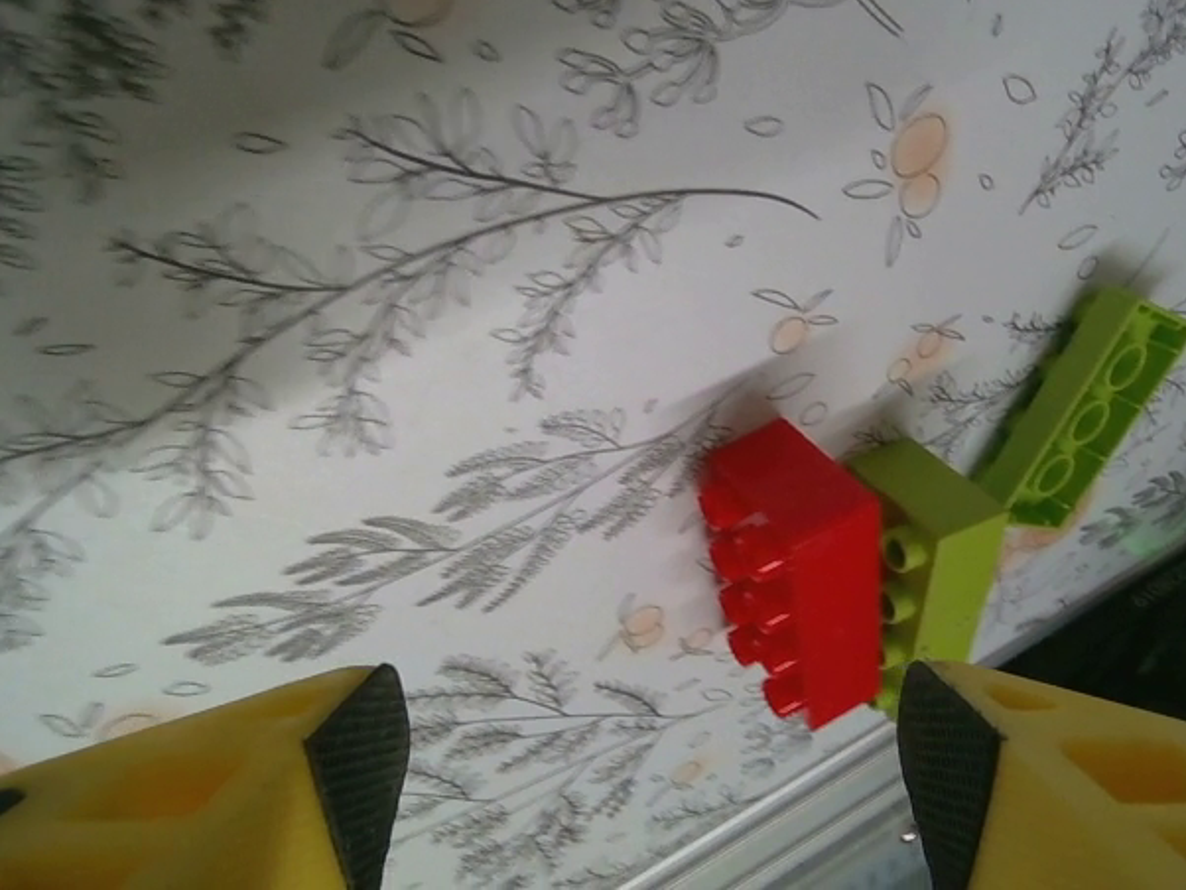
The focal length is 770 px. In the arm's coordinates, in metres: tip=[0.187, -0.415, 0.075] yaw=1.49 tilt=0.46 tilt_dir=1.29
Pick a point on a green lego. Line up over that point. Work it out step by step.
Green lego: at (1053, 447)
Spot straight below the gripper: (505, 461)
Gap right in the picture ≈ 0.139 m
Gap up in the picture ≈ -0.033 m
Picture right, in the arm's axes = (cos(yaw), sin(yaw)) = (cos(1.49), sin(1.49)) = (0.081, 0.997)
Picture up, in the arm's axes = (-sin(yaw), cos(yaw)) = (-0.997, 0.081)
Move = gap right * picture right + gap up * picture up = 0.139 * (0.081, 0.997) + (-0.033) * (-0.997, 0.081) = (0.044, 0.136) m
Goal = tip + move = (0.187, -0.415) + (0.044, 0.136) = (0.231, -0.279) m
Length of the move = sqrt(0.044^2 + 0.136^2) = 0.143 m
Already lined up (within 0.02 m)? 0.143 >= 0.02, so no
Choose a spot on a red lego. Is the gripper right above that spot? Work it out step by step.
Red lego: at (794, 550)
Spot straight below the gripper: (505, 461)
Gap right in the picture ≈ 0.042 m
Gap up in the picture ≈ -0.014 m
Picture right, in the arm's axes = (cos(yaw), sin(yaw)) = (cos(1.49), sin(1.49)) = (0.081, 0.997)
Picture up, in the arm's axes = (-sin(yaw), cos(yaw)) = (-0.997, 0.081)
Move = gap right * picture right + gap up * picture up = 0.042 * (0.081, 0.997) + (-0.014) * (-0.997, 0.081) = (0.017, 0.041) m
Goal = tip + move = (0.187, -0.415) + (0.017, 0.041) = (0.204, -0.374) m
Length of the move = sqrt(0.017^2 + 0.041^2) = 0.044 m
Lined up (within 0.02 m)? 0.044 >= 0.02, so no
